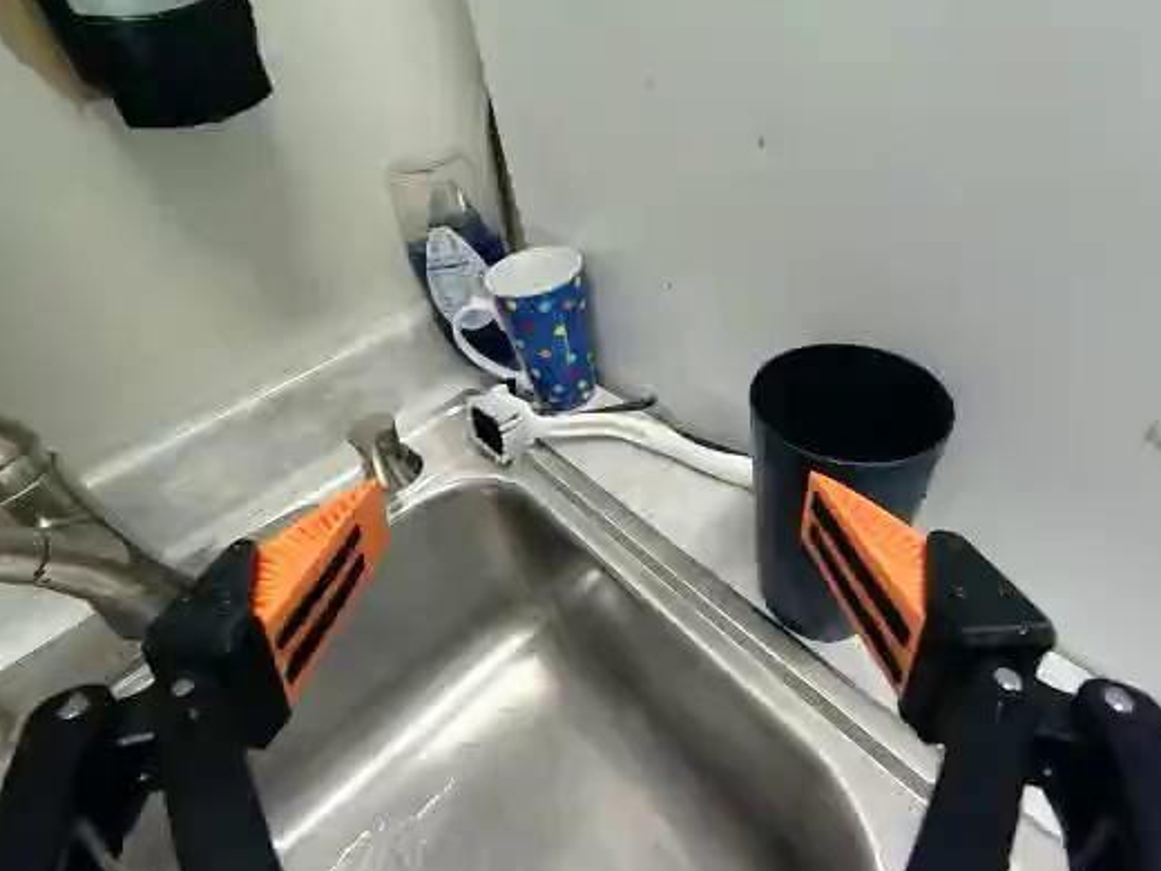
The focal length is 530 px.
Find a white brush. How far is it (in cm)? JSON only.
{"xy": [507, 425], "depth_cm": 46.8}
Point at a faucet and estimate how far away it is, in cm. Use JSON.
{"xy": [56, 525], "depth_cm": 32.3}
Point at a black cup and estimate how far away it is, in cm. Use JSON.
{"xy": [854, 414], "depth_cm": 29.6}
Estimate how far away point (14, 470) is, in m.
0.311
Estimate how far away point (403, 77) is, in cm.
47.7
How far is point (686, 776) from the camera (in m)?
0.436
